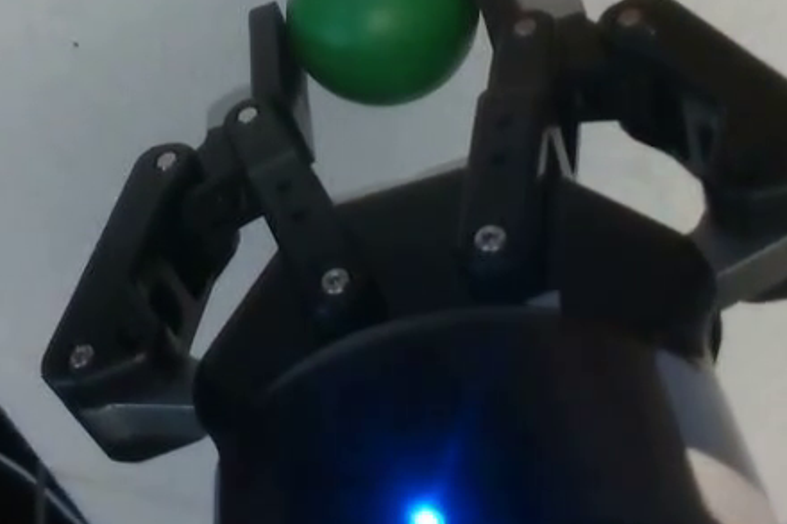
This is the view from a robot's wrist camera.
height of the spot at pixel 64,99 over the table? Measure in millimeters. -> 0 mm
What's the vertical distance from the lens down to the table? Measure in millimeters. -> 381 mm
